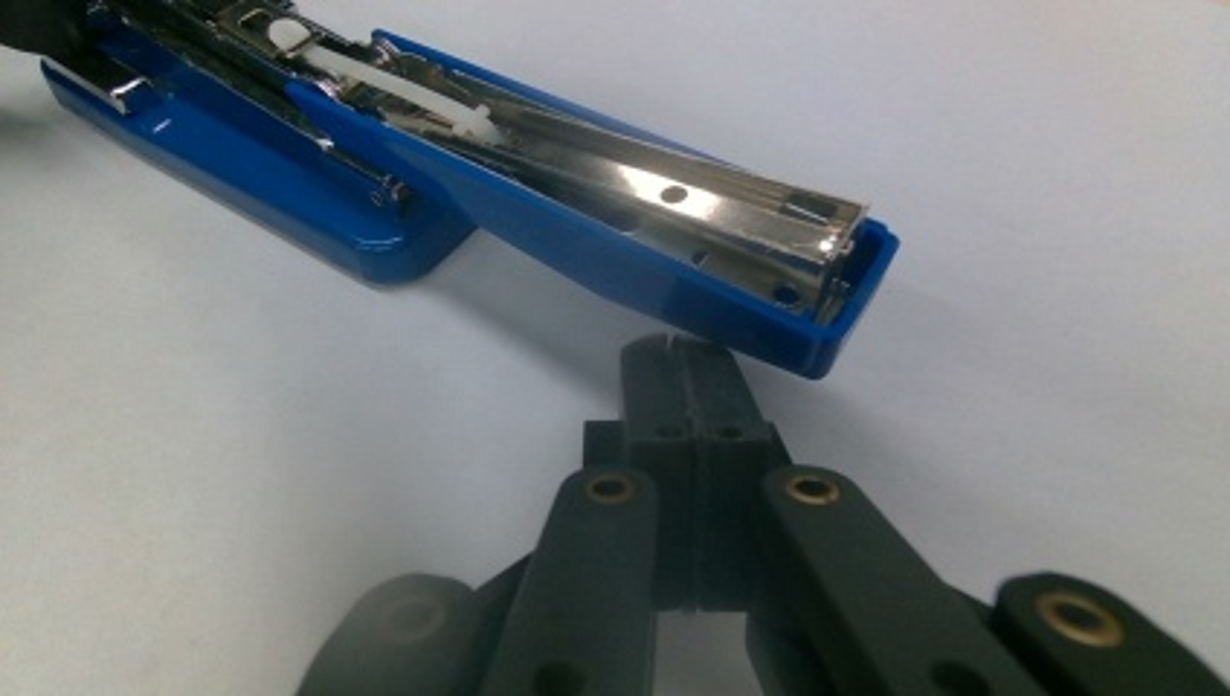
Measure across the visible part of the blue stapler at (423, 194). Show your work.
True size ≈ 4.6 cm
Edge pixels: (391, 283), (470, 65)
Size in the image = √((470 - 391)² + (283 - 65)²) = 232 px
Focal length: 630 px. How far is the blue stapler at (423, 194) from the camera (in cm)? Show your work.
Depth = focal length × true size / size in the image = 630 × 4.6 / 232 = 12.5 cm
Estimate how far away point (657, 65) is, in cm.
17.7
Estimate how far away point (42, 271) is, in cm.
13.6
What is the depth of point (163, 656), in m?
0.095
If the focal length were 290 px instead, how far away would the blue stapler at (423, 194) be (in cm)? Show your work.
Depth = focal length × true size / size in the image = 290 × 4.6 / 232 = 5.8 cm
